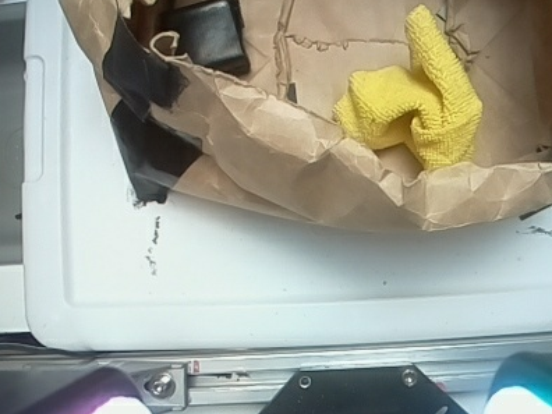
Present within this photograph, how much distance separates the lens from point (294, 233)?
28.7 centimetres

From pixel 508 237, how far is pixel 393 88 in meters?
0.118

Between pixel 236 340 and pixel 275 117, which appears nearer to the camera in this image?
pixel 275 117

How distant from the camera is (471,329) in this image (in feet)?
0.891

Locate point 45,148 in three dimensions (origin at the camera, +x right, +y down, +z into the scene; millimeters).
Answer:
(-152, -39, 309)

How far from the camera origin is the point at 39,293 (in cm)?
29.9

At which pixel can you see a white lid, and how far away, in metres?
(353, 283), 0.280 metres

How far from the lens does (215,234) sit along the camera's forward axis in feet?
0.955

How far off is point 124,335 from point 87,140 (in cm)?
12.8

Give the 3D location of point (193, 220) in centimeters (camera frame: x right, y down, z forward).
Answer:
(-5.2, 0.9, 29.3)

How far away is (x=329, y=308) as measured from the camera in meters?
0.280

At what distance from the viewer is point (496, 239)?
0.276 meters

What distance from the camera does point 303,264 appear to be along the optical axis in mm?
284

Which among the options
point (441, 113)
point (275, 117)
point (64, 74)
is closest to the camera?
point (275, 117)

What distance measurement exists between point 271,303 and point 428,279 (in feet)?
0.323

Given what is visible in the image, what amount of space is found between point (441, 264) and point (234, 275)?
12.8cm

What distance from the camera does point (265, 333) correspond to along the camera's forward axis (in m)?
0.281
